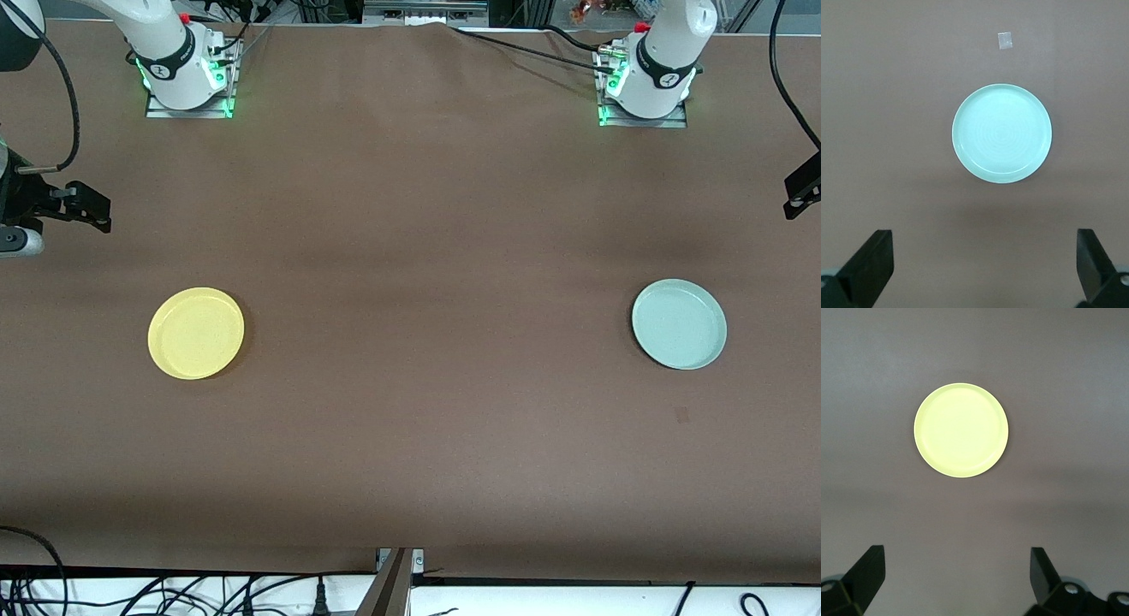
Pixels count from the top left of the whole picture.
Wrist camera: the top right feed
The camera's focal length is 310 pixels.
Which direction and how far sideways to align the fingertips with the green plate at (x=1003, y=133) (inches)? -> 0.2 inches to the right
In this picture, how far from the camera is the green plate at (x=1003, y=133) (inches)? -> 22.8 inches
